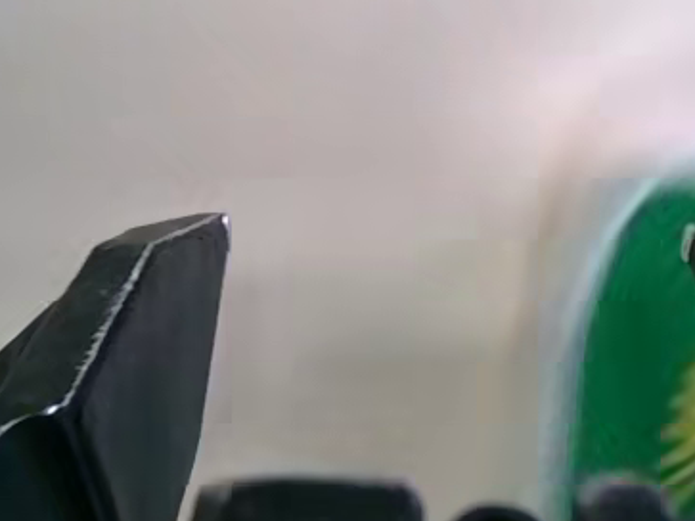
Depth of pixel 73,491 from the viewer (centimetres)? Tell me briefly.
The z-distance from the camera to pixel 73,491 is 6.6 centimetres.
From where this photo was taken, how far away is pixel 113,330 (centimetres)? Tell me briefly.
The camera is separated from pixel 113,330 by 7.0 centimetres.
Is pixel 487,512 located more distant from the camera compared to pixel 190,249? Reply YES or NO.
NO.
